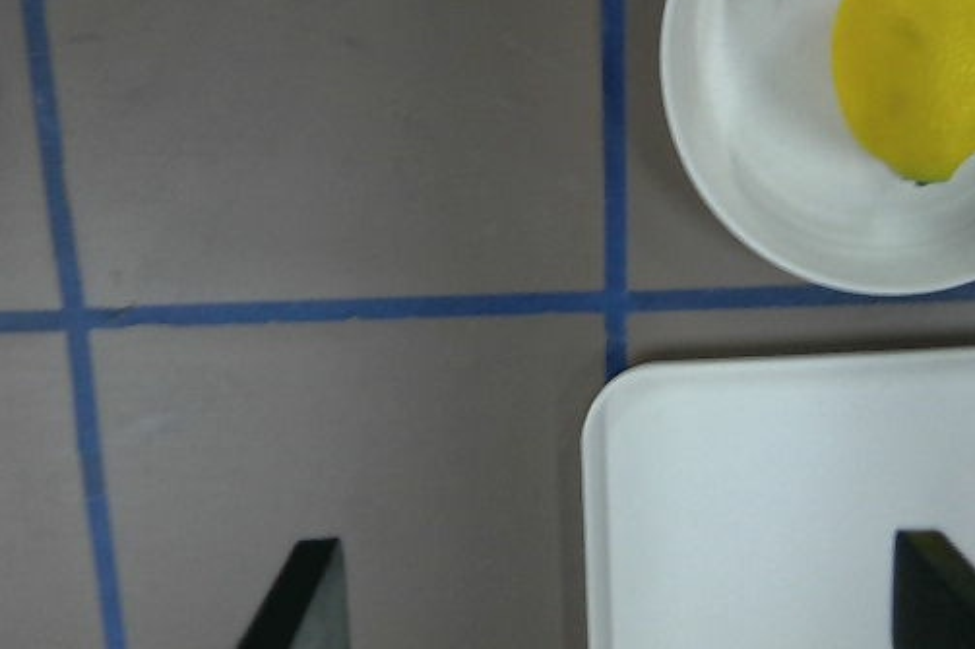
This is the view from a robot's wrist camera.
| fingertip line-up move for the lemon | Right: 4.7 inches / up: 4.2 inches. |
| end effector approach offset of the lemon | 6.5 inches. |
